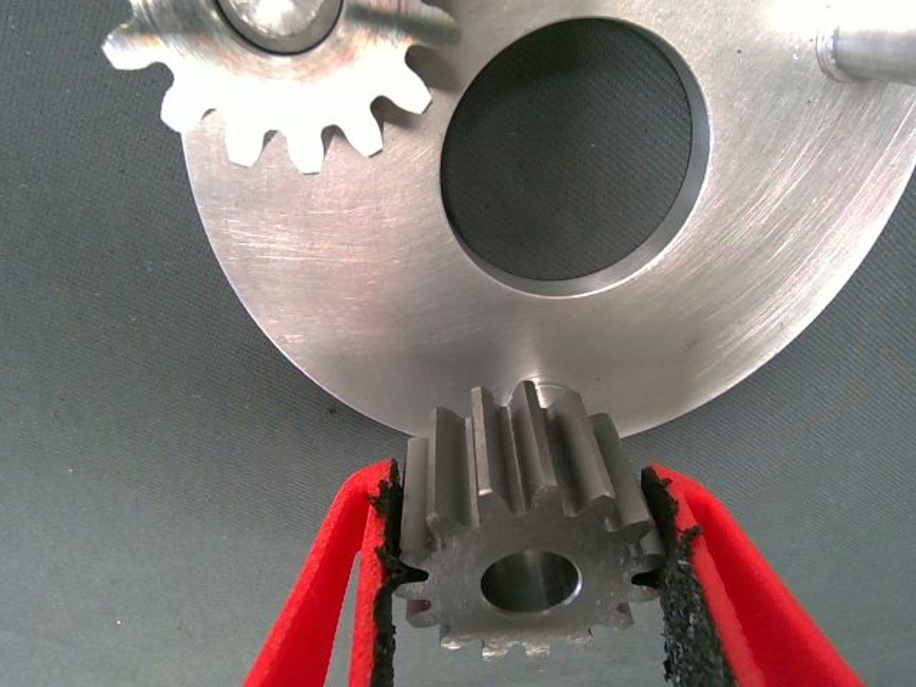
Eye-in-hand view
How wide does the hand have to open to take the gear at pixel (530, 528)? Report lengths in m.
It's about 0.035 m across.

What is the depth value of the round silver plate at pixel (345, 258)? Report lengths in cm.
10.7 cm, roughly.

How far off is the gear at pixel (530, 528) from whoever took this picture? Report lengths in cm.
The depth is 7.9 cm.

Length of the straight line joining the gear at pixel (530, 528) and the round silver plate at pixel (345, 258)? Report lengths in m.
roughly 0.061 m

